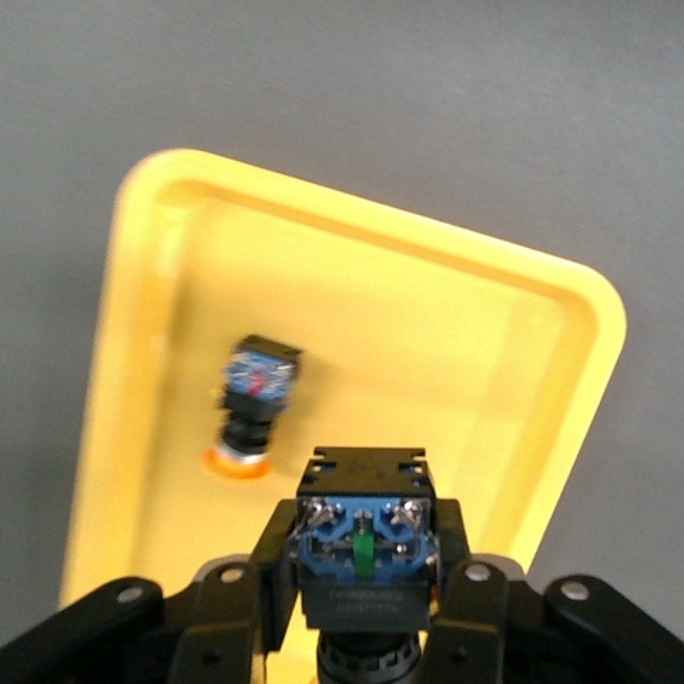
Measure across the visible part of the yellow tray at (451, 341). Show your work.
Actual size ≈ 26.9 cm
Edges: (93, 371), (581, 443)
Size in pixels = √((581 − 93)² + (443 − 371)²) = 493 px
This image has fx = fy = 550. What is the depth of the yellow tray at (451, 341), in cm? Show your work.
Distance = focal length × actual size ÷ size in pixels = 550 × 26.9 ÷ 493 = 30.0 cm
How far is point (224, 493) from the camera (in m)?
0.346
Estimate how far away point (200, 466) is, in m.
0.342
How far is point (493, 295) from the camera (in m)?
0.310
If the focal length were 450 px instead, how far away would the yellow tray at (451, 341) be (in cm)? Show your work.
Distance = focal length × actual size ÷ size in pixels = 450 × 26.9 ÷ 493 = 24.6 cm
